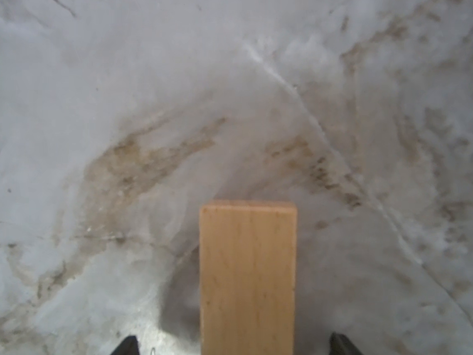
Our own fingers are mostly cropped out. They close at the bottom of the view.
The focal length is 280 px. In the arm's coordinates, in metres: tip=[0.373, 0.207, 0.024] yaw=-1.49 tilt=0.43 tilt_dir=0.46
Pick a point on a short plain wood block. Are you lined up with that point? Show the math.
Short plain wood block: pixel (246, 310)
Spot straight below the gripper: (237, 351)
Error right in the image ~ 0.003 m
Error up in the image ~ 0.017 m
Image right, in the arm's axes = (cos(yaw), sin(yaw)) = (cos(-1.49), sin(-1.49)) = (0.081, -0.997)
Image up, in the arm's axes = (-sin(yaw), cos(yaw)) = (0.997, 0.081)
Move = error right * image right + error up * image up = 0.003 * (0.081, -0.997) + 0.017 * (0.997, 0.081) = (0.017, -0.002) m
Goal = tip + move = (0.373, 0.207) + (0.017, -0.002) = (0.390, 0.205) m
Distance to move = sqrt(0.017**2 + (-0.002)**2) = 0.017 m
Lined up (within 0.02 m)? 0.017 < 0.02, so yes
